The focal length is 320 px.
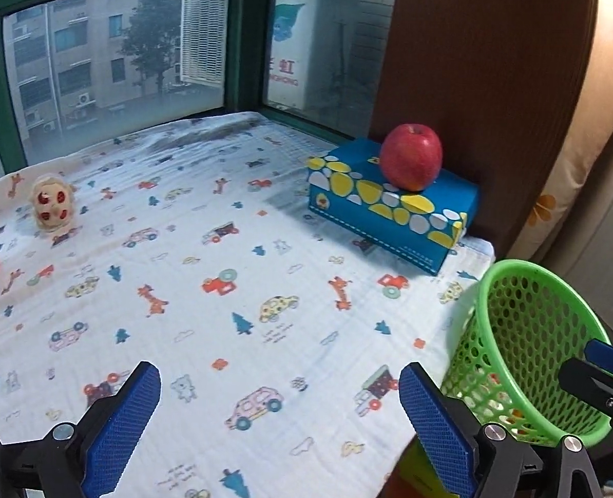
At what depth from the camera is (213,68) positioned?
2.414ft

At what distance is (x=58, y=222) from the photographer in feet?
1.263

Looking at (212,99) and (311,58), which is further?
(311,58)

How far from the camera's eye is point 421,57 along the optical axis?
0.410 meters

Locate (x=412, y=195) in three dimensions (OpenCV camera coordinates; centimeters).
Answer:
(13.6, -7.0, 38.8)

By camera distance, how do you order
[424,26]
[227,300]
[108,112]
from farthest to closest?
[108,112], [424,26], [227,300]

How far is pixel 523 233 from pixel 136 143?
96.7 cm

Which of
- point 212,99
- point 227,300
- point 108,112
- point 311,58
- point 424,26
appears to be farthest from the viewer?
point 311,58

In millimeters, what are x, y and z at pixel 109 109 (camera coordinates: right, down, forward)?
(-438, -333, 572)

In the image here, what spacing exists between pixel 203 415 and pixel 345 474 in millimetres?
132

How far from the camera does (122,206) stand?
453 millimetres

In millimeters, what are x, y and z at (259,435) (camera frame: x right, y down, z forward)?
(-37, 154, 229)

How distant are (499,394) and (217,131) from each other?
28.79 inches

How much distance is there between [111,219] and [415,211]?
0.435 m

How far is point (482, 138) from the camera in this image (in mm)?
410

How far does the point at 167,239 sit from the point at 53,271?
0.174 metres

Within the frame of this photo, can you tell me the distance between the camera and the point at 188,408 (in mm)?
238

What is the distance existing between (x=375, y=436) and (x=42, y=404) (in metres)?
0.323

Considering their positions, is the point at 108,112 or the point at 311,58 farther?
the point at 311,58

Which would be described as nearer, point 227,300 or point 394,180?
point 227,300

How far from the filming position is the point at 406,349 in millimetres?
309

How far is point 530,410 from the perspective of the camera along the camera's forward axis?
0.669 ft

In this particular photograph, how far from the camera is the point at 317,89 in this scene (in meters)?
1.016
